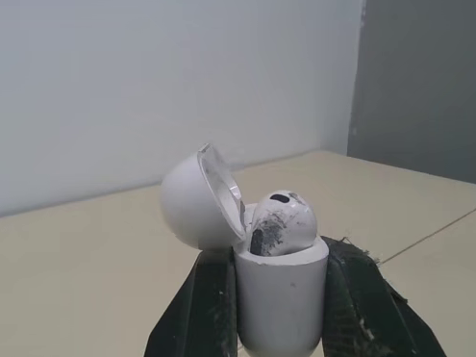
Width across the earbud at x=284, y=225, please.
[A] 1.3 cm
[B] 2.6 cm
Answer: A
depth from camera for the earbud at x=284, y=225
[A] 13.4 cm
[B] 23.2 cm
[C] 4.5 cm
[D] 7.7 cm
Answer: D
